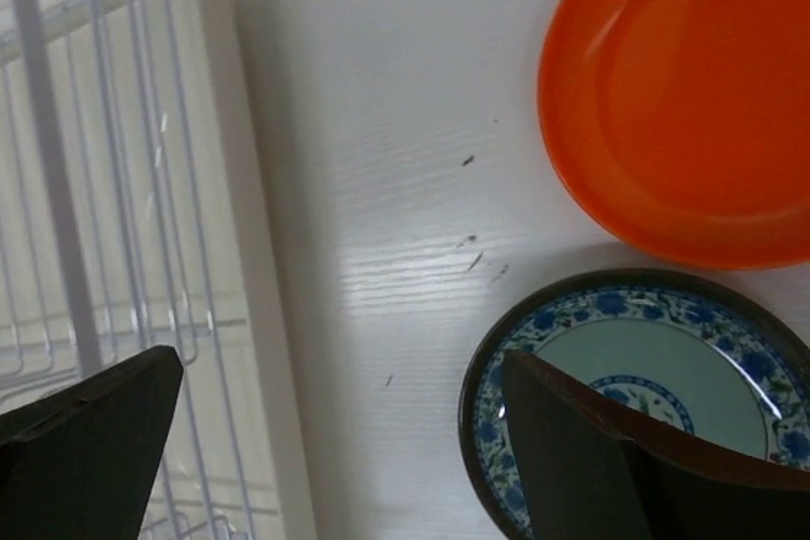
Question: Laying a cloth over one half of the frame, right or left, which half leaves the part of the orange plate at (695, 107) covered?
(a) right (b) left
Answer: a

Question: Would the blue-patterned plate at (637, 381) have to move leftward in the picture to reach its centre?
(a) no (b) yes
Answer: b

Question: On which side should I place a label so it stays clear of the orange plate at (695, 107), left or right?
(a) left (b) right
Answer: a

